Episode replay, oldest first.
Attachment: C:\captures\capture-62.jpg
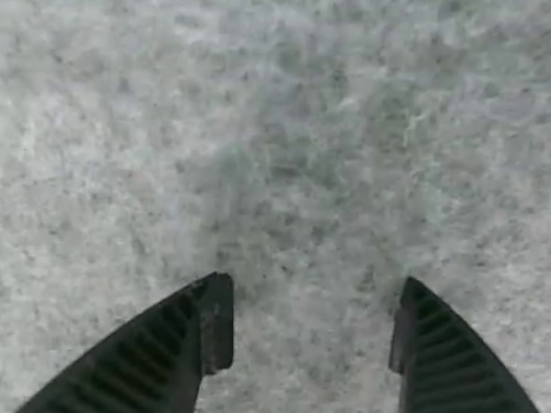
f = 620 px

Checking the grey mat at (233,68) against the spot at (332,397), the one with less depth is the grey mat at (233,68).
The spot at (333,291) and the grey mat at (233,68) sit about 0.048 metres from each other.
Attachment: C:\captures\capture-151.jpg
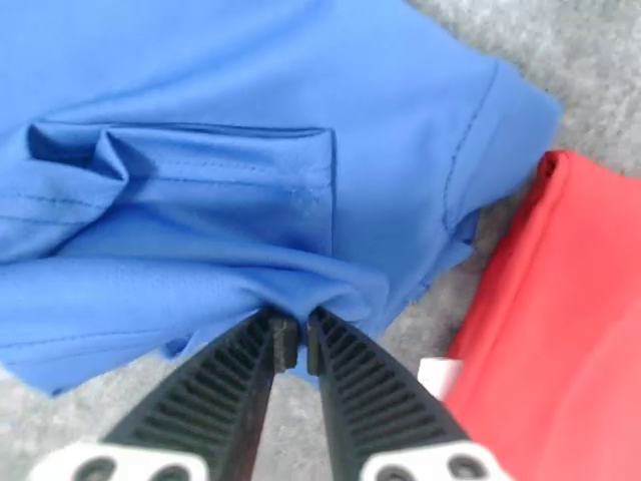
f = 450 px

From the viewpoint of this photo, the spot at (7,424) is 0.175 metres away.
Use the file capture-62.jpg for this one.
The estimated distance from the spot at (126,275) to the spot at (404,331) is 0.054 metres.
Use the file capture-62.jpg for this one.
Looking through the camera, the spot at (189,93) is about 0.105 metres away.
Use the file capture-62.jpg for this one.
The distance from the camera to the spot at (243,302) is 0.125 metres.
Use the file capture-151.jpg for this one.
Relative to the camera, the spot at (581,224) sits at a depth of 0.142 metres.
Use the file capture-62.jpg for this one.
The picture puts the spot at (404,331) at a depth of 0.116 metres.
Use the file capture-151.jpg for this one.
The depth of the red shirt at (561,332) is 0.155 metres.
